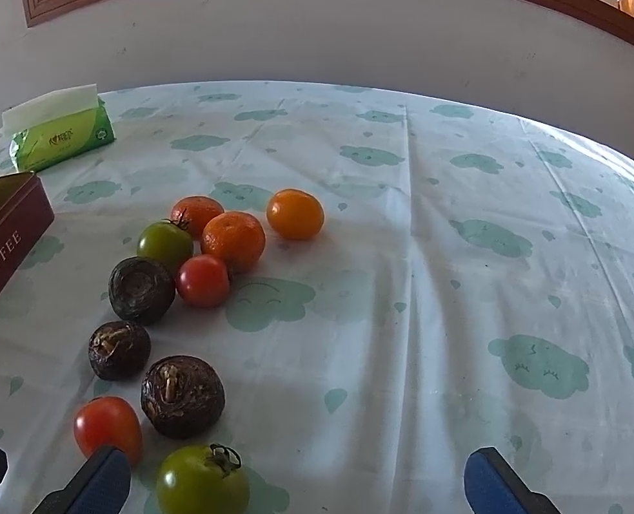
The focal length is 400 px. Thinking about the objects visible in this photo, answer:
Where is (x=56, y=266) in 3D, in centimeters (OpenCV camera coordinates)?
(-20.3, -0.2, 26.4)

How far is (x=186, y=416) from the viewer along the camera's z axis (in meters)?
0.156

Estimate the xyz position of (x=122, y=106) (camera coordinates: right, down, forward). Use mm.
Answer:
(-314, -267, 577)

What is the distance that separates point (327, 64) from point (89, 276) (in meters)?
0.717

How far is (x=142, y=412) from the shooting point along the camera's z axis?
0.572ft

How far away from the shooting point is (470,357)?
20.6 centimetres

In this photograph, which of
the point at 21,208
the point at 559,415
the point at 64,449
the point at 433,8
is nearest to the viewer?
the point at 64,449

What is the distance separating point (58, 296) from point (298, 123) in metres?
0.336

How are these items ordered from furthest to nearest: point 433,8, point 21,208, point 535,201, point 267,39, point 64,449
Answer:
point 267,39 → point 433,8 → point 535,201 → point 21,208 → point 64,449

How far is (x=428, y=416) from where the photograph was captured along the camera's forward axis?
0.583 feet

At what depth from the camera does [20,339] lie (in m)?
0.207

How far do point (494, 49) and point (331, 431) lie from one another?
0.826 metres

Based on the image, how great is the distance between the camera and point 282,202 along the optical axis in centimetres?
27.2

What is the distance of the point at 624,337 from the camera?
22.3 centimetres

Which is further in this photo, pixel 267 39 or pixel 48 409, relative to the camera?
pixel 267 39

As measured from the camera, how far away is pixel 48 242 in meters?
0.289

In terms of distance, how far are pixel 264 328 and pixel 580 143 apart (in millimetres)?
604

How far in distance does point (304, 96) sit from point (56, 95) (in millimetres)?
344

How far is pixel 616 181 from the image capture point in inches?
17.47

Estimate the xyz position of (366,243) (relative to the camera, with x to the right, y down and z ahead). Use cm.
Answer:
(3.5, -1.0, 28.2)

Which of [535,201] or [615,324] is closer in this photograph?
[615,324]

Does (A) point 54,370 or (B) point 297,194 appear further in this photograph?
(B) point 297,194

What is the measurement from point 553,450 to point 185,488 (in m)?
0.178
